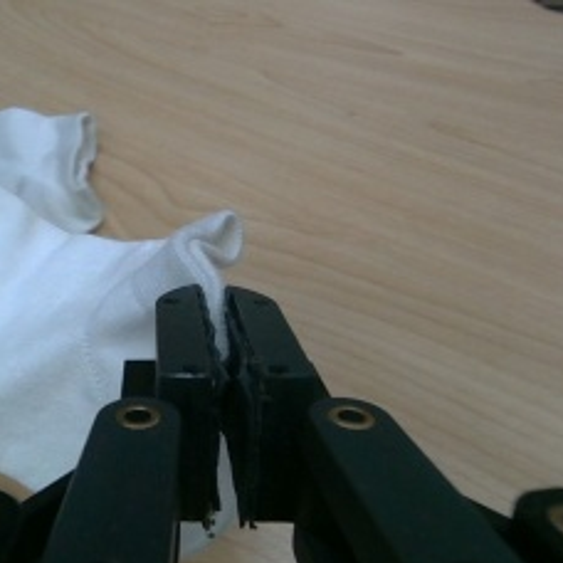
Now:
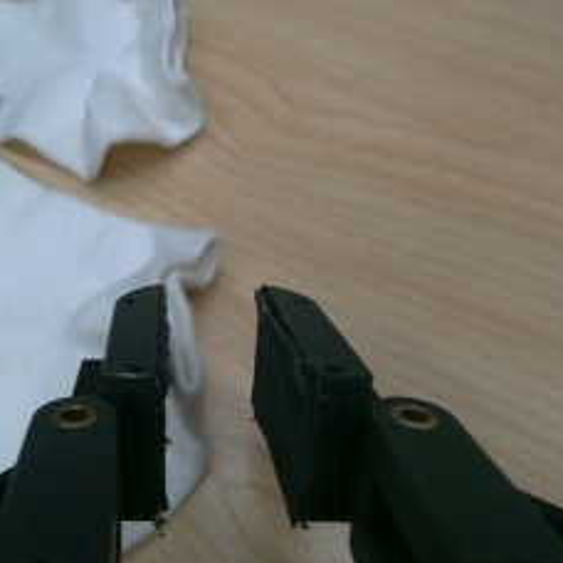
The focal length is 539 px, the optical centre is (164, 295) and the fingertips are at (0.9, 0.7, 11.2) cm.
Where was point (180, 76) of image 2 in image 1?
[81, 184]
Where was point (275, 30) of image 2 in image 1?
[166, 140]
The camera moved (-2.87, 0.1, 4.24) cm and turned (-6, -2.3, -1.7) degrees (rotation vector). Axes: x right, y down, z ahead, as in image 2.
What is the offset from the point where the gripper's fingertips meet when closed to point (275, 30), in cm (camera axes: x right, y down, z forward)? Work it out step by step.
In image 1: (166, 140)
Lens distortion: small
With the camera's turn undone = (166, 140) rotated by (6, 2.3, 1.7) degrees = (194, 77)
Parallax in x = 194 - 275 = -81 px
Pixels from centre = 194 - 164 = 30 px
Depth = (focal length × move right - pixels from centre × move ahead) / parallax = (539 × (-2.87) - 30 × 4.24) / (-81) = (-1546.93 - 127.2) / (-81) = -1674.13 / (-81) = 20.7 cm
Right of the camera = (x - centre x) × depth / focal length = (275 - 164) × 20.7 / 539 = 4.3 cm
Down from the camera = (y - centre y) × depth / focal length = (30 - 295) × 20.7 / 539 = -10.2 cm
From the fingertips = (right, down, depth) - fingertips = (4.3, -10.2, 20.7) - (0.9, 0.7, 11.2) = (3.4, -10.9, 9.5) cm
Would closing now pinch that exact spot? no
